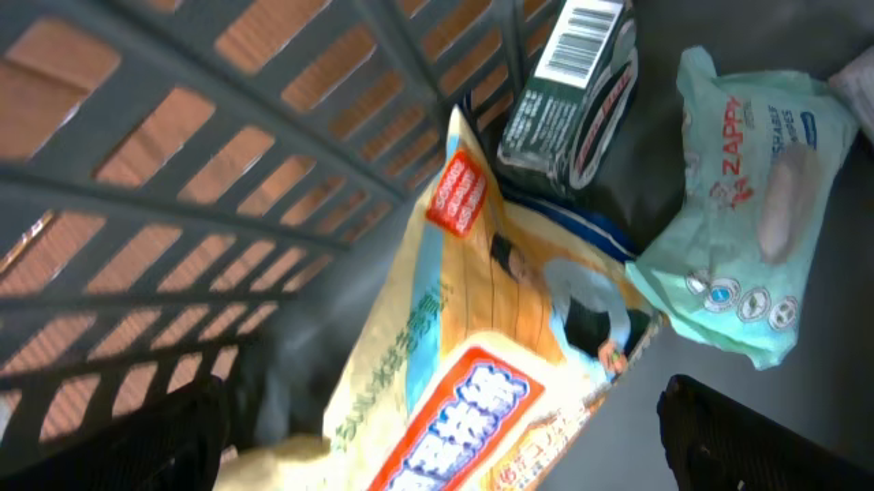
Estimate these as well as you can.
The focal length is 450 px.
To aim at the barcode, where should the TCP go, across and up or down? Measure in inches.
right by 1.8; up by 2.7
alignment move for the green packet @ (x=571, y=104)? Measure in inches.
right by 1.8; up by 1.9
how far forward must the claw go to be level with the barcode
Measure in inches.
3.8
